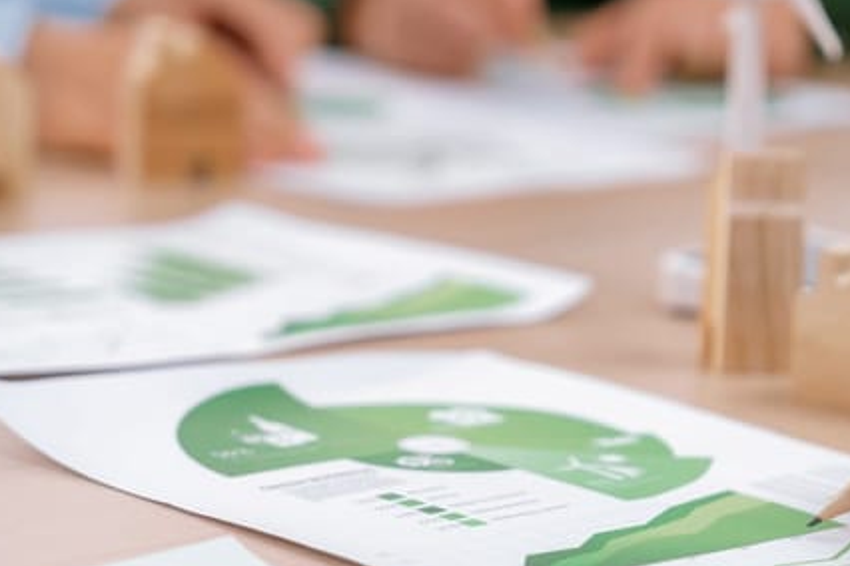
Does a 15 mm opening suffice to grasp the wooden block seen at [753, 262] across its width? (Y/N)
N
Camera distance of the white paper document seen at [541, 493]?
I'd say 877 mm.
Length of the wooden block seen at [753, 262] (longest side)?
64 mm, roughly.
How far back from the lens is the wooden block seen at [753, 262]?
It's 1050 mm away.
